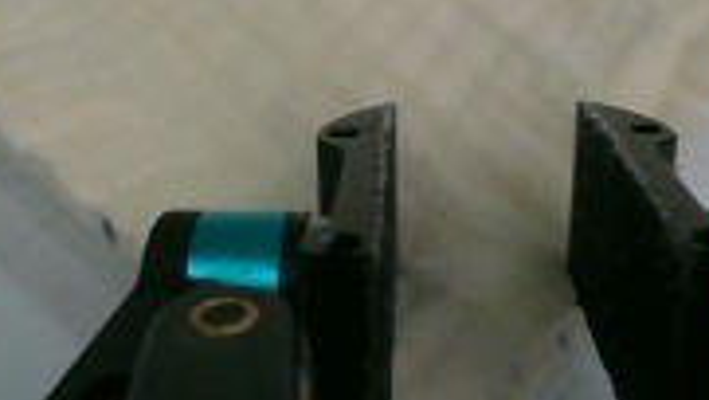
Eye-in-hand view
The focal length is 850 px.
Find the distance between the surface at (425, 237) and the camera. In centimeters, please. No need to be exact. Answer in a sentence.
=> The camera is separated from the surface at (425, 237) by 11 cm.
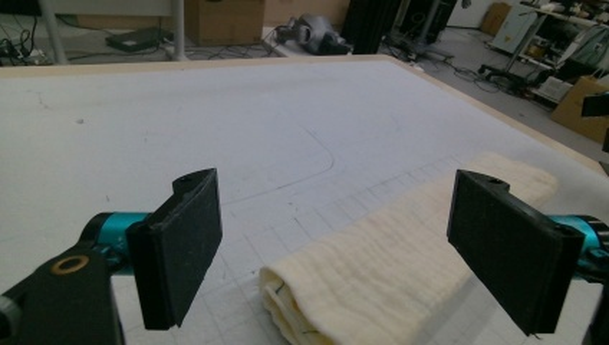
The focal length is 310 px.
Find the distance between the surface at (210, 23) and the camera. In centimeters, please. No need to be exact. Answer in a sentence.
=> The camera is separated from the surface at (210, 23) by 217 cm.
